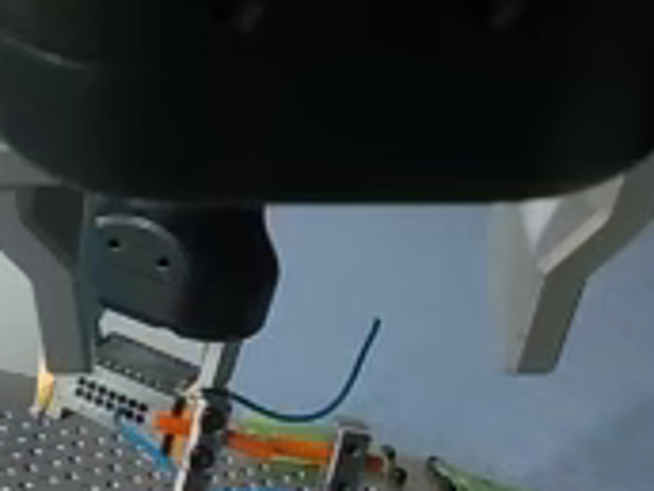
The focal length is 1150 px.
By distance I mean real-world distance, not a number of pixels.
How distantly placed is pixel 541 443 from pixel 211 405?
24.46 inches

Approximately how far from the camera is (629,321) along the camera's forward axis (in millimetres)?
953

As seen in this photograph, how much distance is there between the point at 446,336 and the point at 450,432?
12.5cm

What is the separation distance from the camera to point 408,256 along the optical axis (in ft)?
3.25

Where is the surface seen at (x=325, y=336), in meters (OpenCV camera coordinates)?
(-0.001, 0.067, 0.852)

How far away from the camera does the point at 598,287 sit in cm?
99.8

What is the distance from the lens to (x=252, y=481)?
59.6cm

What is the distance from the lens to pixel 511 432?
78.7 cm

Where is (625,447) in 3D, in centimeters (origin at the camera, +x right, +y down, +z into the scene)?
(19.9, 13.6, 79.9)

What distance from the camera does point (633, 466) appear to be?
78.0 cm

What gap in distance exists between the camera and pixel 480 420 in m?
0.79

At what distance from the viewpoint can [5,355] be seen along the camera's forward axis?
1134mm

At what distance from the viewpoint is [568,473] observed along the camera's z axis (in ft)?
2.49

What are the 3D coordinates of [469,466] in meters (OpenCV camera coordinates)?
(0.090, 0.140, 0.741)
